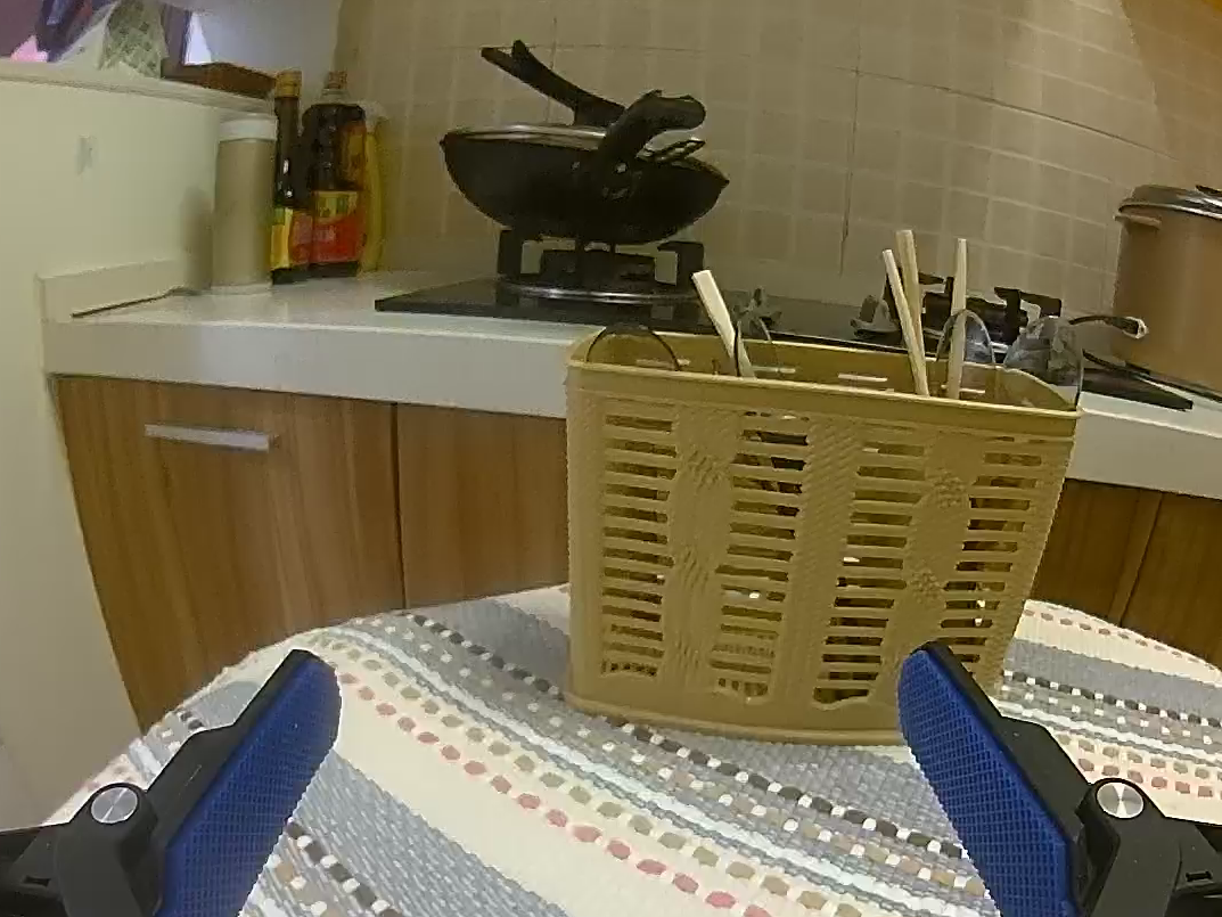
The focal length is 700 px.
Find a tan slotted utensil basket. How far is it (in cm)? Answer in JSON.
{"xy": [804, 539], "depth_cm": 23.2}
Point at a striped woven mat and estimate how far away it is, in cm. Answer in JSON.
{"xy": [645, 903], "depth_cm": 18.8}
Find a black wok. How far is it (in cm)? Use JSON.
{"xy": [588, 174], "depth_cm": 58.5}
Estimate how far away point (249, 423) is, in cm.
50.1
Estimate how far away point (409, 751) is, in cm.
24.8
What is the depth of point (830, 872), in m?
0.198
